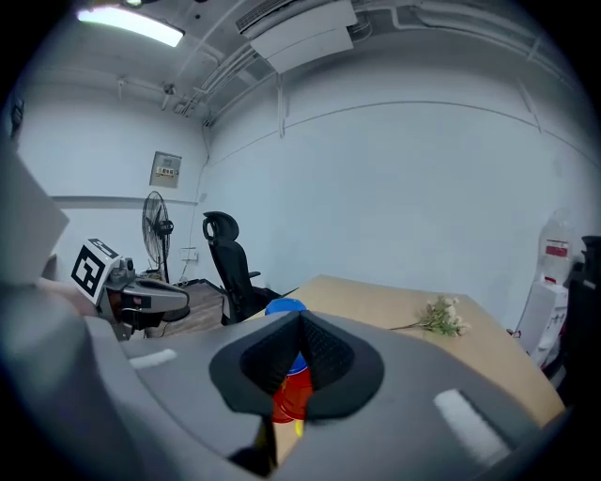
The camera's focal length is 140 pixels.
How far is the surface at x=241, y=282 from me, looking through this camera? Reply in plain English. I'd say 694 mm.
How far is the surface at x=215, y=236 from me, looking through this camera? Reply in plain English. I'd say 770 mm.
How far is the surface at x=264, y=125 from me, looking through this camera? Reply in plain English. I'd say 1417 mm.
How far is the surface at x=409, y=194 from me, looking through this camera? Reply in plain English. I'd say 775 mm.
